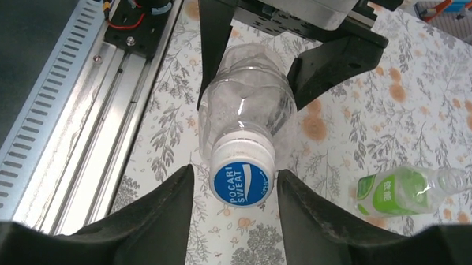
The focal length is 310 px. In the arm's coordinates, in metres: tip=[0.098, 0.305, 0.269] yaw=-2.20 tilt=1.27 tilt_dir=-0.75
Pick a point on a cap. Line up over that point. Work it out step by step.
Cap: pixel (244, 185)
Going straight down, the gripper lands at: (235, 175)
Offset right in the image ≈ 0.001 m
Offset up in the image ≈ -0.007 m
Image right, in the arm's axes = (cos(yaw), sin(yaw)) = (cos(-2.20), sin(-2.20)) = (-0.589, -0.808)
Image up, in the arm's axes = (-sin(yaw), cos(yaw)) = (0.808, -0.589)
Move = offset right × image right + offset up × image up = 0.001 × (-0.589, -0.808) + (-0.007) × (0.808, -0.589) = (-0.006, 0.003) m
New position = tip + move = (0.098, 0.305) + (-0.006, 0.003) = (0.092, 0.308) m
Length of the move = √((-0.006)² + 0.003²) = 0.007 m
Lined up already (within 0.02 m)? 0.007 < 0.02, so yes
